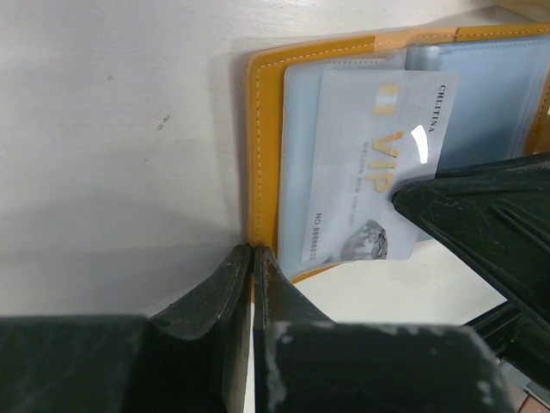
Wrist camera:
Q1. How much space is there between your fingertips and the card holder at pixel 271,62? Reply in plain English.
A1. roughly 7.1 centimetres

